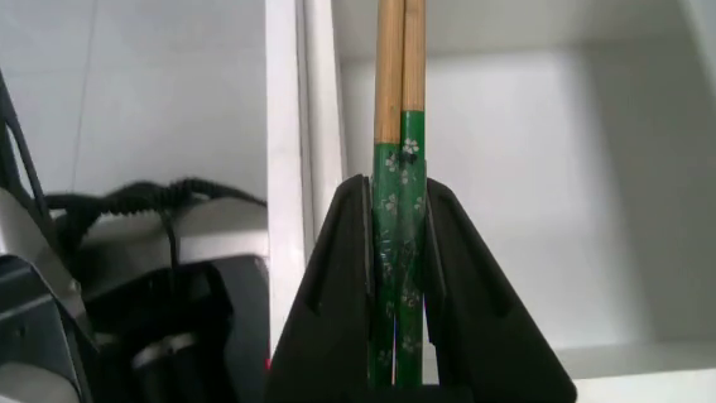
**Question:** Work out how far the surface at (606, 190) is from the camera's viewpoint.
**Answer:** Approx. 373 mm

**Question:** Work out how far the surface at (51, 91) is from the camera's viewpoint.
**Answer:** Approx. 868 mm

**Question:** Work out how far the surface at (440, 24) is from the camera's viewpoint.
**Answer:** Approx. 379 mm

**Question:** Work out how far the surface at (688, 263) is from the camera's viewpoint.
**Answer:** Approx. 351 mm

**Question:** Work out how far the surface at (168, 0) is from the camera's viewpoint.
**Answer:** Approx. 897 mm

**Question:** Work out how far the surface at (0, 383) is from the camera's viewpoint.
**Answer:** Approx. 255 mm

